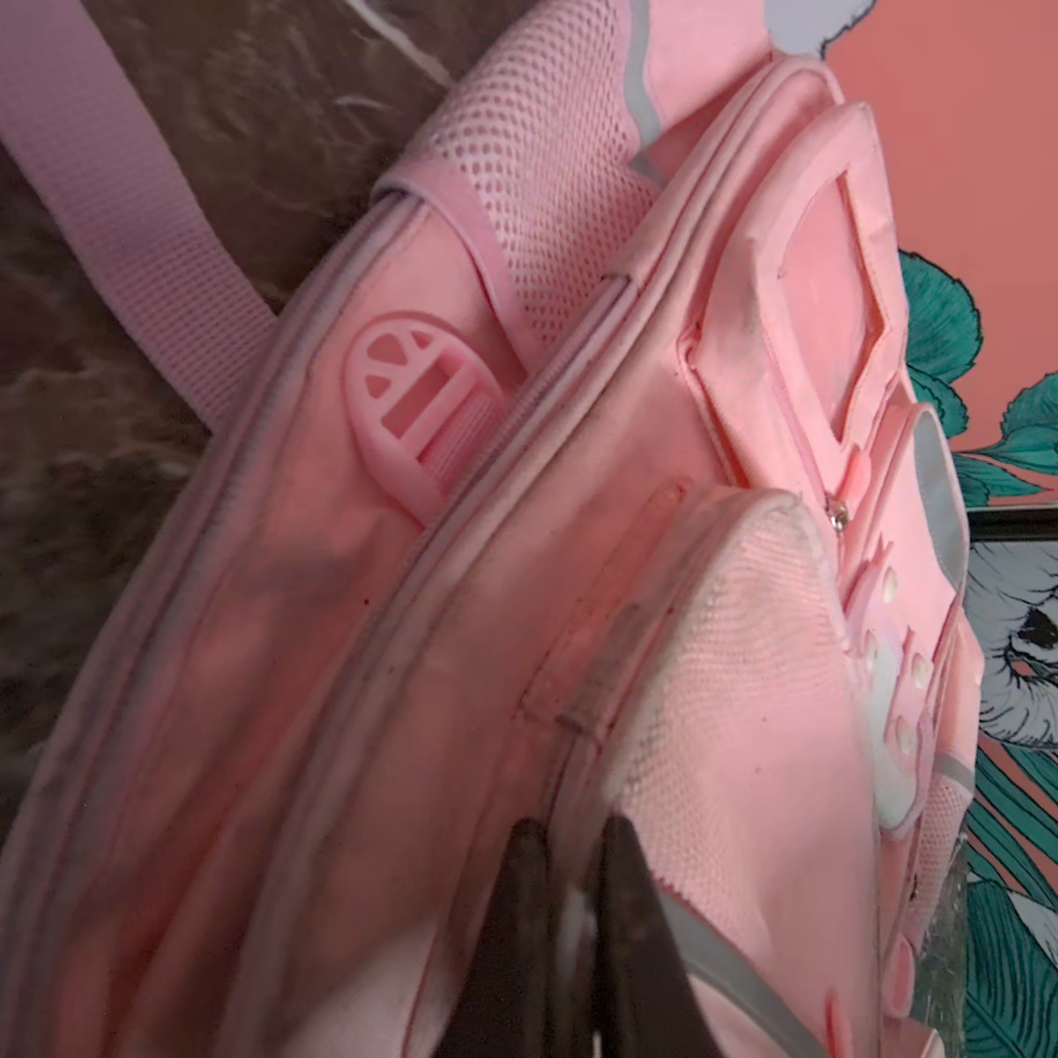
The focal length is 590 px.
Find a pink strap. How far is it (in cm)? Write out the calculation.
Location: (27, 53)
Edges: (54, 216), (163, 139)
Apparent span = sqrt((163 - 54)**2 + (216 - 139)**2) = 133 px
True span ~ 2.4 cm
Depth = focal length * true span / apparent span = 590 * 2.4 / 133 = 10.6 cm
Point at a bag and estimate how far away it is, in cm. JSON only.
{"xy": [556, 560], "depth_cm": 10.7}
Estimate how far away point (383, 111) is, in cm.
14.7
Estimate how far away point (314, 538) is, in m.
0.103
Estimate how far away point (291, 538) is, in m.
0.101
